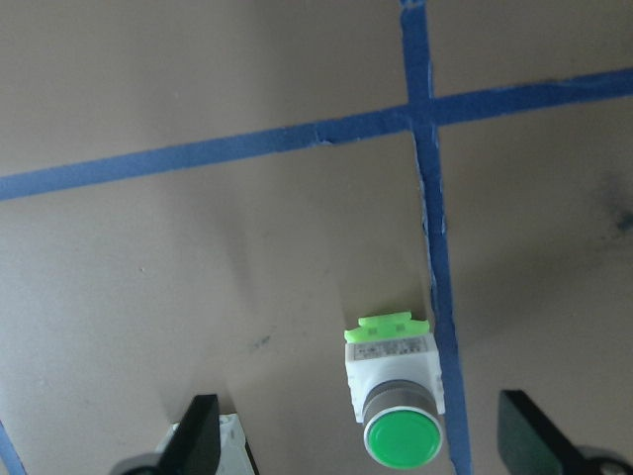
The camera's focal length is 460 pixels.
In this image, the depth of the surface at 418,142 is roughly 18.6 cm.
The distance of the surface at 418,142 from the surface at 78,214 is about 15.1 cm.
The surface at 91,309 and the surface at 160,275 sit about 4.0 cm from each other.
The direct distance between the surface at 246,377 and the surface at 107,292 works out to 7.8 cm.
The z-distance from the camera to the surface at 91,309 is 21.7 cm.
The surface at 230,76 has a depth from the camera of 18.1 cm.
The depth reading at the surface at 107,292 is 21.4 cm.
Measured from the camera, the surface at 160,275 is 21.0 cm away.
